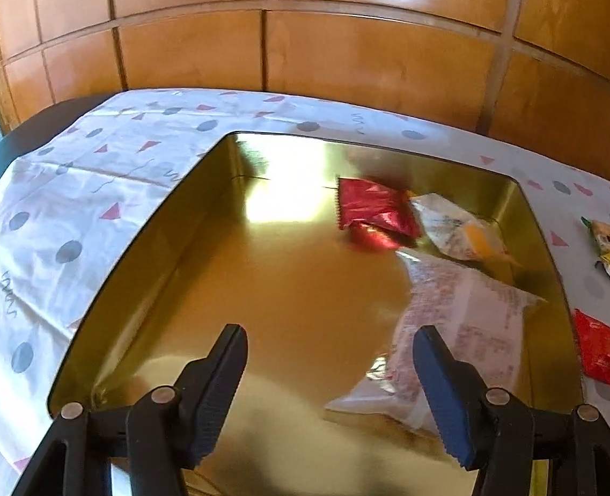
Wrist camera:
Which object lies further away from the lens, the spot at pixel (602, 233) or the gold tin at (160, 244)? the spot at pixel (602, 233)
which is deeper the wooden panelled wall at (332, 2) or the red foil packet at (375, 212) the wooden panelled wall
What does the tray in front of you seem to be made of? Shiny gold-coloured metal
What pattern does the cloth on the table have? It is white with scattered grey dots, pinkish triangles and squiggles.
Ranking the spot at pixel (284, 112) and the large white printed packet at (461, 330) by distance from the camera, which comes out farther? the spot at pixel (284, 112)
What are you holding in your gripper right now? Nothing
